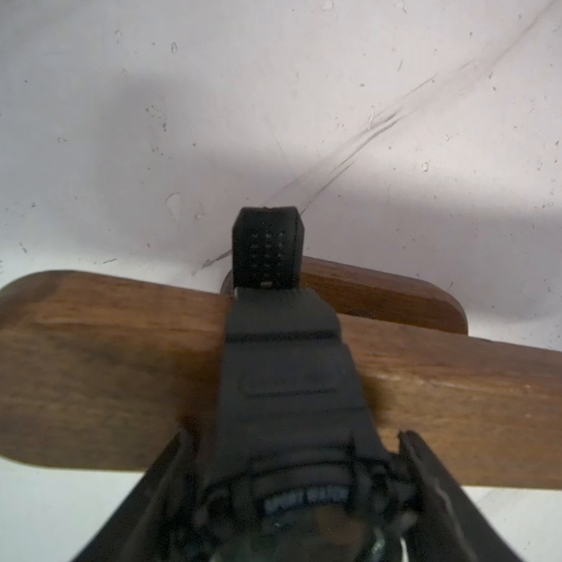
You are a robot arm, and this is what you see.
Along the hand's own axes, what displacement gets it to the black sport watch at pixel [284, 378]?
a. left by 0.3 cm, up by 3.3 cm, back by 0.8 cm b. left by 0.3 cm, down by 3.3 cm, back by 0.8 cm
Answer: a
